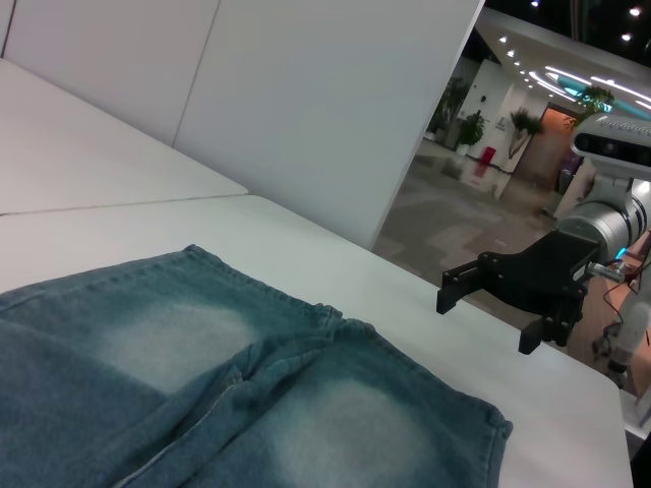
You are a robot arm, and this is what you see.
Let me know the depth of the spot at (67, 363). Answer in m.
That's 0.402 m.

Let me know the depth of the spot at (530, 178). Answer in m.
That's 5.547 m.

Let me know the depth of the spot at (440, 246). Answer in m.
That's 3.517 m.

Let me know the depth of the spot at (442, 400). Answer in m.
That's 0.552 m.

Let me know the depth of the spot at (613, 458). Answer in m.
That's 0.583 m.

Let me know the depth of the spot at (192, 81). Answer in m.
That's 1.034 m.

